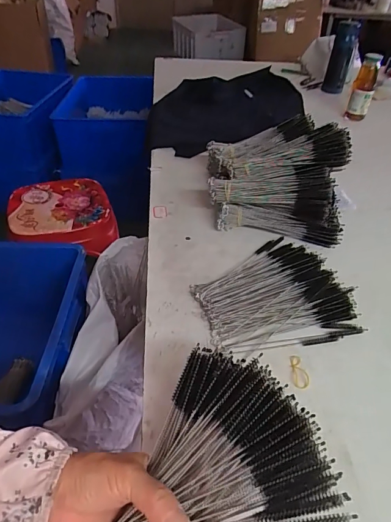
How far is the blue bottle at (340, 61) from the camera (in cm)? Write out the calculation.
Edges: (351, 21), (331, 94)
Actual size ≈ 23.6 cm
Size in pixels = √((351 - 331)² + (94 - 21)²) = 76 px
Focal length ≈ 370 px
Distance = focal length × actual size / size in pixels = 370 × 23.6 / 76 = 114.9 cm
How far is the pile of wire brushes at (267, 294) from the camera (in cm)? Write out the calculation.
Edges: (206, 321), (354, 288)
Actual size ≈ 21.2 cm
Size in pixels = √((354 - 206)² + (321 - 288)²) = 152 px
Distance = focal length × actual size / size in pixels = 370 × 21.2 / 152 = 51.6 cm
